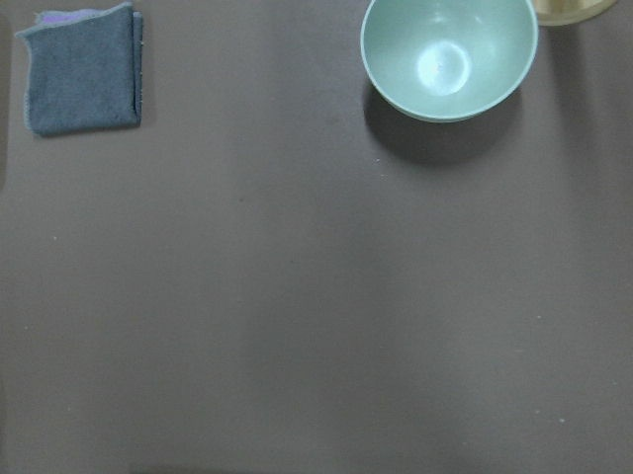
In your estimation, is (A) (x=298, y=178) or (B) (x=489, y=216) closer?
(B) (x=489, y=216)

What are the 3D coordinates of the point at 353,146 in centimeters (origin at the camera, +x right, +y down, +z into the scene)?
(3.3, -8.1, 41.8)

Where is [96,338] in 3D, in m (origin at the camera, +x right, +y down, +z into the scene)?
(-0.216, 0.101, 0.447)

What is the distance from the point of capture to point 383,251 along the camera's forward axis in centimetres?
40.5

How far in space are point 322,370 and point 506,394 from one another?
154 millimetres

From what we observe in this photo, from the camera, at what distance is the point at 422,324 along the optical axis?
0.39 metres

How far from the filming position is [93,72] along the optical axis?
0.47m

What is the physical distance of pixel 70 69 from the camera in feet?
1.55

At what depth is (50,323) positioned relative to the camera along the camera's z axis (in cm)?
45.7

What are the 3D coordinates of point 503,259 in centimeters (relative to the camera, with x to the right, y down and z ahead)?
(15.7, 2.0, 38.7)

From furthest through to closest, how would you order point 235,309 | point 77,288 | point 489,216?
point 77,288 → point 235,309 → point 489,216

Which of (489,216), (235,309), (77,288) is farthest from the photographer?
(77,288)

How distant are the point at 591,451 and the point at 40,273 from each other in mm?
528

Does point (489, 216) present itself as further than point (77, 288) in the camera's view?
No

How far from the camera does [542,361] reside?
37.5cm

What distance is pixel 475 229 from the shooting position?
393mm

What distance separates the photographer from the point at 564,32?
0.40 m

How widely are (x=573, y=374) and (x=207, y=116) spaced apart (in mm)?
397

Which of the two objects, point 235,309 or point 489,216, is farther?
point 235,309

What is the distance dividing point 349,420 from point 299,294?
0.12 meters

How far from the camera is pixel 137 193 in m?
0.45

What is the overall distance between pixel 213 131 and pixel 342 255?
17.5cm

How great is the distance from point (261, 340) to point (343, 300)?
8.4 cm
